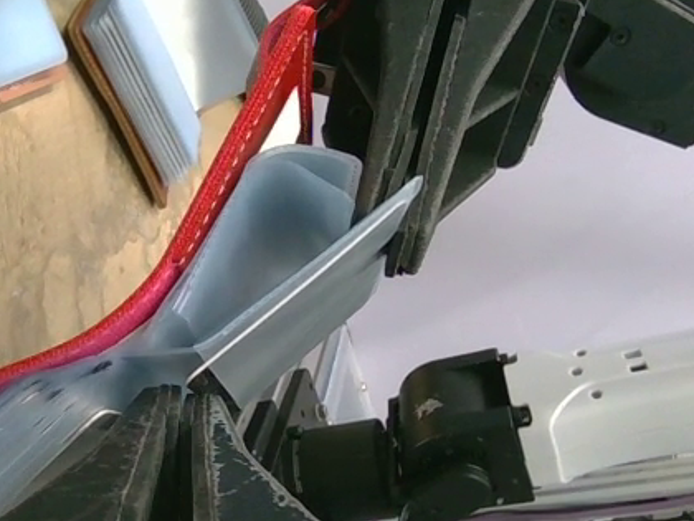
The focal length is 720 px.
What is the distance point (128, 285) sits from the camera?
1.070 ft

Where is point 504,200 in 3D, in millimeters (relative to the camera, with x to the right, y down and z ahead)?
(140, -53, 690)

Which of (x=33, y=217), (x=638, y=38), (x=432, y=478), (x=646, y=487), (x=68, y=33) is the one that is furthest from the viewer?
(x=646, y=487)

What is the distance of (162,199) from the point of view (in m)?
0.367

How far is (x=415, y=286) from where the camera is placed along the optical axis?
28.77 inches

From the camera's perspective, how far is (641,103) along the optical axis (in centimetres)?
30.0

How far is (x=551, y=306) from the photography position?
0.720m

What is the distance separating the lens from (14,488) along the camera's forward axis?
5.04 inches

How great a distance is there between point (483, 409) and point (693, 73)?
20.5 centimetres

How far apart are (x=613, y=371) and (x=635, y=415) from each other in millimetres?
25

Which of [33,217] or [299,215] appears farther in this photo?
[33,217]

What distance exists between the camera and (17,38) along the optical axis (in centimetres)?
25.1

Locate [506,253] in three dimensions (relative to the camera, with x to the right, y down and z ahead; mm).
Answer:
(145, -5, 707)

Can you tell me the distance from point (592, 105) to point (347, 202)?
174mm

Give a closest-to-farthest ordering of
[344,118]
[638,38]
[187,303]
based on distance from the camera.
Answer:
1. [187,303]
2. [344,118]
3. [638,38]

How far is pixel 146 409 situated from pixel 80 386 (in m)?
0.028

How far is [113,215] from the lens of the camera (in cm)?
32.6

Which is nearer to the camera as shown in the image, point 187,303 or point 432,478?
point 187,303

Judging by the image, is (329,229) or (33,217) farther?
(33,217)

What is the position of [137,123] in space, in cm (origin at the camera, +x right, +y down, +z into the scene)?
(-10.5, -6.9, 34.9)

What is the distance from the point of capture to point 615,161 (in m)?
0.666

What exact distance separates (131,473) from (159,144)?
0.293m

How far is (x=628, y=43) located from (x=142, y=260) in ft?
0.738
